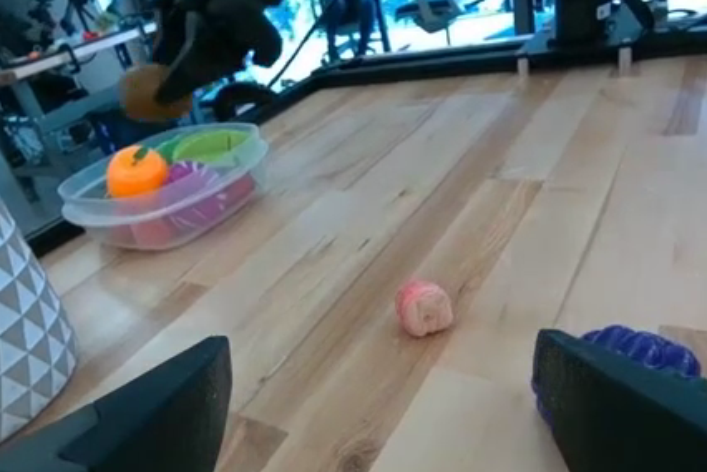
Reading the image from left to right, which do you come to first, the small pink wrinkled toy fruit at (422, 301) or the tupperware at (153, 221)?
The tupperware
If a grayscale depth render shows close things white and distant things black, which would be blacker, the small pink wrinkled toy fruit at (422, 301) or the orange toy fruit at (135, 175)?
The orange toy fruit
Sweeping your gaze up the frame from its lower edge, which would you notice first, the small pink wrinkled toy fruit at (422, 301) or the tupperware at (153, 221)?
The small pink wrinkled toy fruit
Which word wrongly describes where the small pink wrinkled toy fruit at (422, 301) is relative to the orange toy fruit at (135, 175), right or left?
Left
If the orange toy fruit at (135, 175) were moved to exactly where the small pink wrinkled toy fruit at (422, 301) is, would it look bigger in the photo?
Yes
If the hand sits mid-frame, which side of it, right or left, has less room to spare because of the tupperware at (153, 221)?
Left
